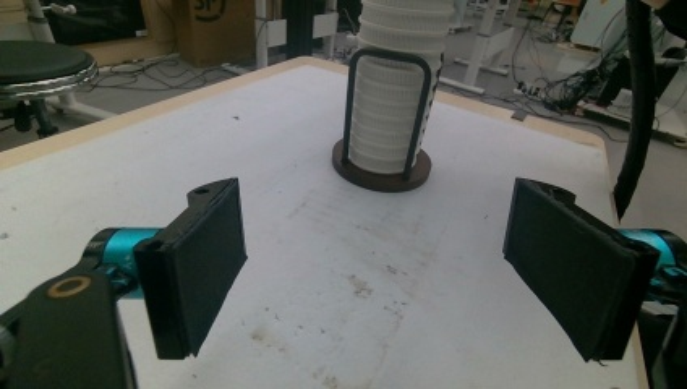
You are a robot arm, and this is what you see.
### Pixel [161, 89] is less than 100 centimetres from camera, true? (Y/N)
N

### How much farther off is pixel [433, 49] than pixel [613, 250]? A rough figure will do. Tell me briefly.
By about 22 centimetres.

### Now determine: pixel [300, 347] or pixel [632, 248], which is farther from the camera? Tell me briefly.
Pixel [300, 347] is the more distant one.

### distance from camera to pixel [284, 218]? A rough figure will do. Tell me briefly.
The depth is 30 centimetres.

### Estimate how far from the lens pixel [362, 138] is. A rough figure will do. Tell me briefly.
Maybe 34 centimetres.

